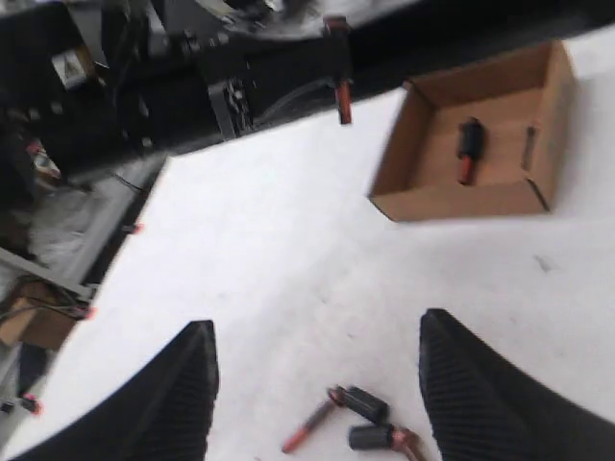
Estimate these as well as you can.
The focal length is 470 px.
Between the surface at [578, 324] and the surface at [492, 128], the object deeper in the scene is the surface at [492, 128].
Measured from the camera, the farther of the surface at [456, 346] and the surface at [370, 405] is the surface at [370, 405].
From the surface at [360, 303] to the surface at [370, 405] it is 12.9 cm.
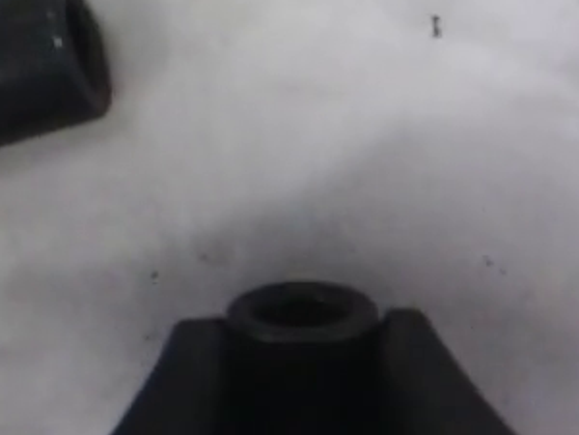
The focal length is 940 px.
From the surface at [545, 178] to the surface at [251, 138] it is 3.7 cm.
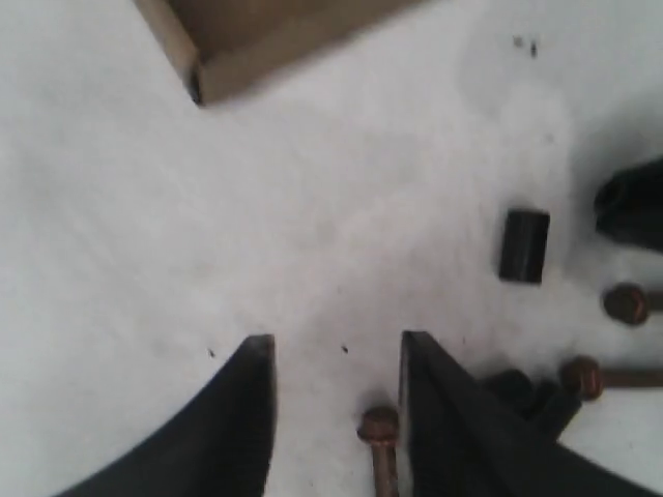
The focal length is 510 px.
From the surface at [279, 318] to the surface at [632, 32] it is 25.0 cm.
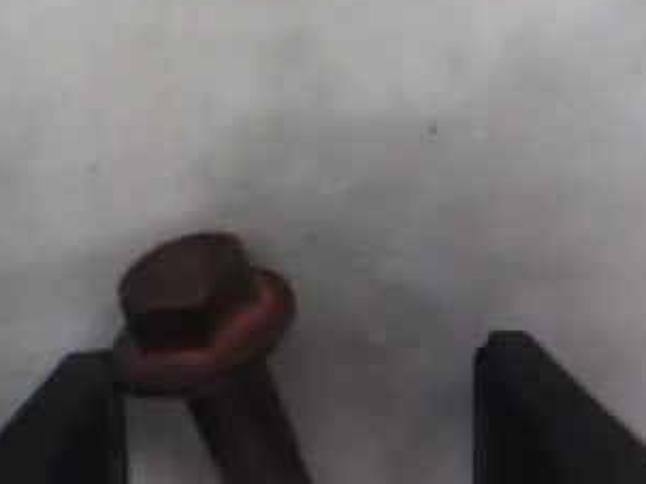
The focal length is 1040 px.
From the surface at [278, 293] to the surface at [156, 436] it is 2.8 cm.
